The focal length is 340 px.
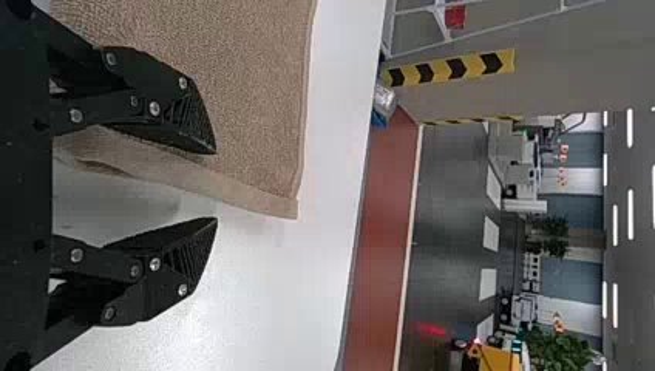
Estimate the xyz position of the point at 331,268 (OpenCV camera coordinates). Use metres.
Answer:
(-0.001, 0.087, 0.346)

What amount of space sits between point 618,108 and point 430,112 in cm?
115.4

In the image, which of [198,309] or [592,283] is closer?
[198,309]

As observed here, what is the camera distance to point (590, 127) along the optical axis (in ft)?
39.83

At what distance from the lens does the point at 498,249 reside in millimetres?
7542

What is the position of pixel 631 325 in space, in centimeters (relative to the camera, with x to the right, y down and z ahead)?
(713.0, 337.4, 796.5)

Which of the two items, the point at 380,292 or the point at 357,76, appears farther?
the point at 380,292

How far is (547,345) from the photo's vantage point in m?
7.28

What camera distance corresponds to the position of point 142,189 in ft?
0.63

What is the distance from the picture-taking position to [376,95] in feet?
6.62

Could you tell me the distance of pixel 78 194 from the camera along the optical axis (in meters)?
0.17

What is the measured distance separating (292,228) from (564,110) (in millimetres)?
2526

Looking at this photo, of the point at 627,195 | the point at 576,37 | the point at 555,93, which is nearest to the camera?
the point at 576,37

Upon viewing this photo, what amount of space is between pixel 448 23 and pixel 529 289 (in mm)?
14011

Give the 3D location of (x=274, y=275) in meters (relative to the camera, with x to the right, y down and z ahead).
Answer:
(-0.048, 0.076, 0.277)

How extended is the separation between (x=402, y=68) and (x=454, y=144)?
7.185ft

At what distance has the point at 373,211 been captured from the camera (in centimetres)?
221.1

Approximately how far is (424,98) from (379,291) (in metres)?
1.39

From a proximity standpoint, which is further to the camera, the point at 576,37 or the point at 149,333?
the point at 576,37

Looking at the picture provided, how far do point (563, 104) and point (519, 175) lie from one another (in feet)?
20.29

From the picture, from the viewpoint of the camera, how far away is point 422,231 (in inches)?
122.49

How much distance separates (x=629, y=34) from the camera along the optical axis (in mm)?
1520

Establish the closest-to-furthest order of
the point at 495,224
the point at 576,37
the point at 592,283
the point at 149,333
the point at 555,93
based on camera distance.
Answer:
1. the point at 149,333
2. the point at 576,37
3. the point at 555,93
4. the point at 495,224
5. the point at 592,283
